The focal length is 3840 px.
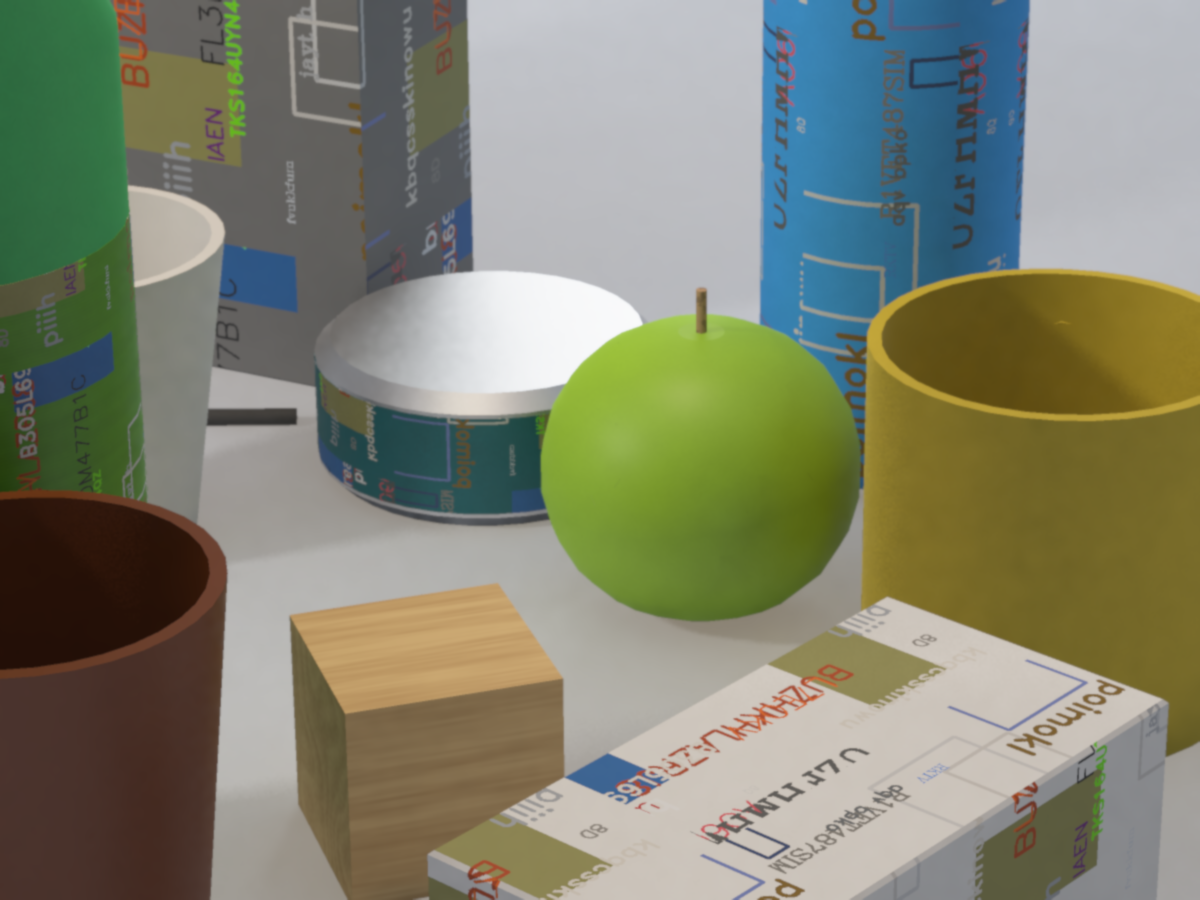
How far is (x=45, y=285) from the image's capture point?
2.216 ft

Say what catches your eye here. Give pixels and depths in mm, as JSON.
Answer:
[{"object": "cube", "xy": [417, 729], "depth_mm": 754}, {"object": "can", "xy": [454, 390], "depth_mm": 913}]

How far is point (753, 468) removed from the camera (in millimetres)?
841

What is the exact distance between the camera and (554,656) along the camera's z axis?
2.836 feet

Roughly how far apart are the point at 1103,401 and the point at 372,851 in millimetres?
208

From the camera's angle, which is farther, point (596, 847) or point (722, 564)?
point (722, 564)

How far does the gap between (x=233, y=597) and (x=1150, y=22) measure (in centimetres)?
49.5

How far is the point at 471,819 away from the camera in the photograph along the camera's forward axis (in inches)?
30.18

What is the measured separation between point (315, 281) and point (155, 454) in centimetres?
11.4

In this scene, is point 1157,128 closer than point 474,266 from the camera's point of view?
No

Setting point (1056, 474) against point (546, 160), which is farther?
point (546, 160)

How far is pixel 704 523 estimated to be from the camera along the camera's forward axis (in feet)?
2.76

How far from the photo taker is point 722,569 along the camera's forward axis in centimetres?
84.7

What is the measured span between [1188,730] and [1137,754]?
134mm

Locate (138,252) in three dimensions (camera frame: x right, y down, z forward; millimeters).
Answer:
(-110, -47, 920)

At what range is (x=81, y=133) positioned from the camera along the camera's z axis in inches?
26.51

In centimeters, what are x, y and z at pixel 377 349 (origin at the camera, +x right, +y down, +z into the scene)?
(-5.4, -2.4, 93.6)

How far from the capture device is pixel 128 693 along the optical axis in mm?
628
